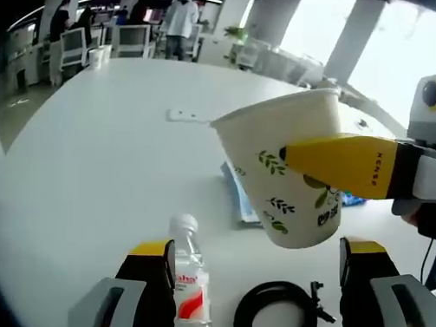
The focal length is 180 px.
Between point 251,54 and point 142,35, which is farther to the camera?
point 251,54

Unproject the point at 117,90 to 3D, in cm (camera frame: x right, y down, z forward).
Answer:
(-31.5, -21.3, 46.7)

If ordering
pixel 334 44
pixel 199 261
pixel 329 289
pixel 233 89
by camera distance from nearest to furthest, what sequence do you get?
pixel 199 261 → pixel 329 289 → pixel 233 89 → pixel 334 44

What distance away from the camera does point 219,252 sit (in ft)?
0.690

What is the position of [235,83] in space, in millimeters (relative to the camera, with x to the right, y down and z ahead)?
(62, -328, 707)

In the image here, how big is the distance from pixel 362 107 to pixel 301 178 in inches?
104.33

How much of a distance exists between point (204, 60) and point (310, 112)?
3.127 m

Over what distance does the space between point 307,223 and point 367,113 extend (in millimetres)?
2590

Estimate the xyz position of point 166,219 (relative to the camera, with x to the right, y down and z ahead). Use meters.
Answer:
(-0.071, 0.073, 0.230)

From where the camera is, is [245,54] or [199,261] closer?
[199,261]

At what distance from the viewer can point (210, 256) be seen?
20.4cm

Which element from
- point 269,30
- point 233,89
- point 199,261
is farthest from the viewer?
point 269,30

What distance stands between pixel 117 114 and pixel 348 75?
2.880m

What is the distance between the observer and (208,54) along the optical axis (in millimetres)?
2649

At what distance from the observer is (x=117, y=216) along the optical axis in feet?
0.701

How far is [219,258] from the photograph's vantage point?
8.04 inches

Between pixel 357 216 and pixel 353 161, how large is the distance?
1.172ft

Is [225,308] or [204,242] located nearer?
[225,308]

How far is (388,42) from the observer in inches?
46.98

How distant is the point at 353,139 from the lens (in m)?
0.055

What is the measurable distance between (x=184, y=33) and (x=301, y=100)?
275.8 centimetres

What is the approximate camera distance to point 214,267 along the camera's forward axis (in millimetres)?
194

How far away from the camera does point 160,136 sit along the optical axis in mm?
353
